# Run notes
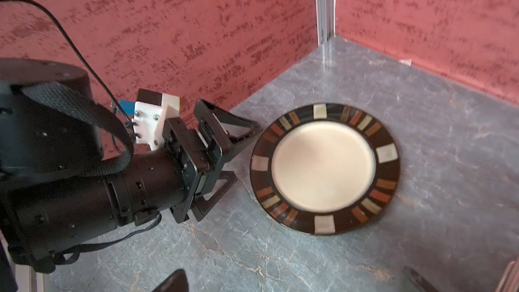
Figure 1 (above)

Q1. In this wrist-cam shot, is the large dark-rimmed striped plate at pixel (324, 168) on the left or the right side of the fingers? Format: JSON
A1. {"answer": "right"}

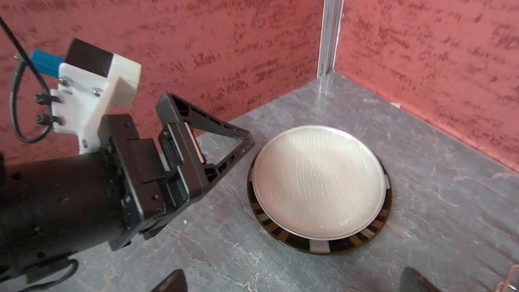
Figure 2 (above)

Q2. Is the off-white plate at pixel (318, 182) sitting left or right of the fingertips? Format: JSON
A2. {"answer": "right"}

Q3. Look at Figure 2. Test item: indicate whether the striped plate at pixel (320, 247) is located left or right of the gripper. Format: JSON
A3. {"answer": "right"}

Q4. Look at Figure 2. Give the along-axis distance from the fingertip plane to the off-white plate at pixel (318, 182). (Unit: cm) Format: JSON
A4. {"answer_cm": 23.8}

